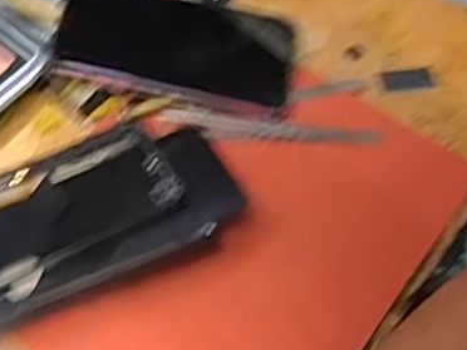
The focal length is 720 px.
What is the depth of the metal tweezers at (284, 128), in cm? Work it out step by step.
Edges: (166, 117), (380, 141)
True size parallel to the image plane ≈ 13.1 cm
Size in pixels = √((380 − 166)² + (141 − 117)²) = 215 px
Depth = focal length × true size ÷ size in pixels = 720 × 13.1 ÷ 215 = 43.9 cm
